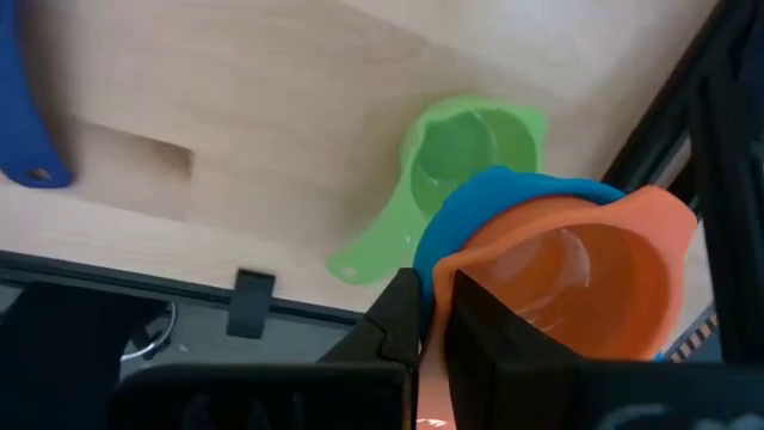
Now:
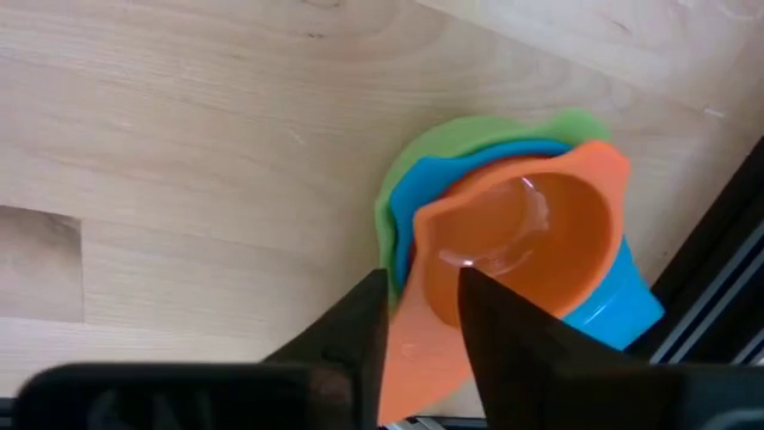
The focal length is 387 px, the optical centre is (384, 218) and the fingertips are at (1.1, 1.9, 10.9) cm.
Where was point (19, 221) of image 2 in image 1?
[155, 149]
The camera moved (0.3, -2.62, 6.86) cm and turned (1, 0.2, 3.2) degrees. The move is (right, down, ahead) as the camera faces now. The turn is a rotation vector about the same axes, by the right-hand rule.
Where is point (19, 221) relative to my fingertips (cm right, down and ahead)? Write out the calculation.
In image 1: (155, 149)
Lens distortion: small
Corrected for the turn = (155, 149) rotated by (-1, -0.2, -3.2) degrees = (150, 169)
Parallax in x = 150 - 19 = 131 px
Pixels from centre = 150 - 384 = -234 px
Depth = (focal length * move right - pixels from centre * move ahead) / parallax = (387 * 0.3 - (-234) * 6.86) / 131 = (116.1 - (-1605.24)) / 131 = 1721.34 / 131 = 13.1 cm
Right of the camera = (x - centre x) * depth / focal length = (19 - 384) * 13.1 / 387 = -12.4 cm
Down from the camera = (y - centre y) * depth / focal length = (221 - 218) * 13.1 / 387 = 0.1 cm
From the fingertips = (right, down, depth) - fingertips = (-12.4, 0.1, 13.1) - (1.1, 1.9, 10.9) = (-13.5, -1.8, 2.2) cm
Between the fingers? no
